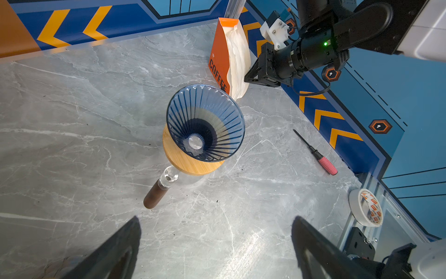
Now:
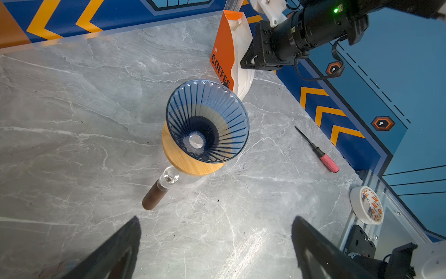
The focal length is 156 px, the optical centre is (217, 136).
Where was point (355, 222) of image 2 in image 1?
[354, 225]
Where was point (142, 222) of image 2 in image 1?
[142, 221]
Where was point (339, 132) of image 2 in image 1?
[338, 135]
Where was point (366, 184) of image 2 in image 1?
[365, 187]
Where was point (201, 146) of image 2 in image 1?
[200, 147]
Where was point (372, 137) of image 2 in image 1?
[370, 140]
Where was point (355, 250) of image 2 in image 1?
[354, 252]
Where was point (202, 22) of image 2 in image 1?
[203, 29]
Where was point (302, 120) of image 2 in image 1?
[301, 123]
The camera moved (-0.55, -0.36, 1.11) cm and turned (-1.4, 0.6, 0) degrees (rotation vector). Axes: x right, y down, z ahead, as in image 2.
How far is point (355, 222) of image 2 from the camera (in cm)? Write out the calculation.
Match in image 1: (354, 225)
Lens distortion: small, but non-square pixels can throw off triangulation
Depth by eye ≈ 42.0 cm
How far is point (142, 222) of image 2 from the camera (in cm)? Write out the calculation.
Match in image 1: (142, 221)
Lens distortion: small, but non-square pixels can throw off triangulation
Depth by eye ≈ 26.2 cm
